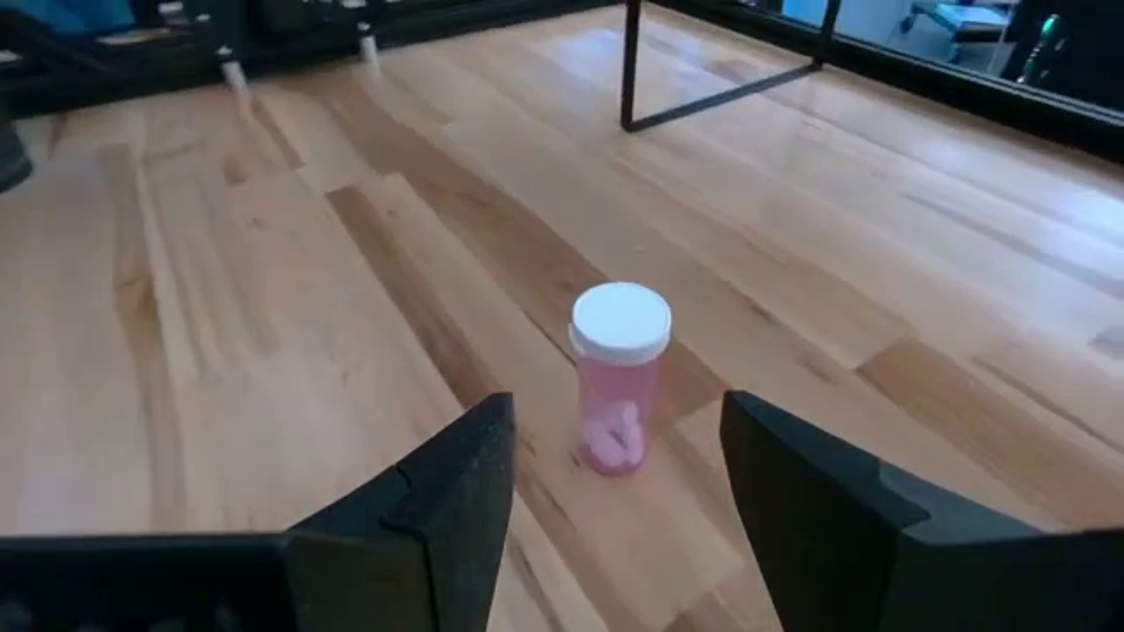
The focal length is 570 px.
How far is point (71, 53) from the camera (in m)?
0.39
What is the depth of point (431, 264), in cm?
26.8
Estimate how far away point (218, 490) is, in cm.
18.0
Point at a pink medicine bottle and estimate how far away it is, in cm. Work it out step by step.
Location: (622, 315)
Edge pixels: (578, 372), (658, 385)
Apparent span = √((658 - 578)² + (385 - 372)²) = 81 px
True span ≈ 2.3 cm
Depth = focal length × true span / apparent span = 570 × 2.3 / 81 = 16.2 cm
